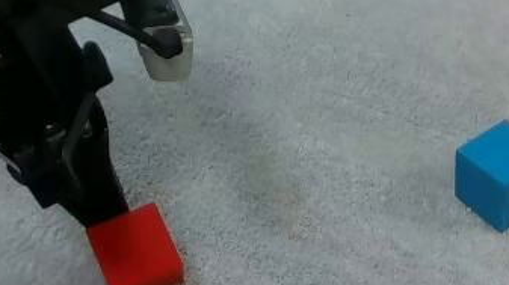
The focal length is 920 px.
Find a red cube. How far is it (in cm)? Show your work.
Location: (136, 254)
Endpoints: (102, 269), (173, 239)
Size in pixels = √((173 - 102)² + (269 - 239)²) = 77 px
Actual size ≈ 4.1 cm
Distance from the camera = focal length · actual size / size in pixels = 920 · 4.1 / 77 = 49.0 cm
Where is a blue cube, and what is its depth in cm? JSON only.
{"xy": [503, 175], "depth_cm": 51.3}
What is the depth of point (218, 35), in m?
0.69
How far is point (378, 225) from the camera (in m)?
0.54
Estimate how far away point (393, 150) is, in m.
0.59
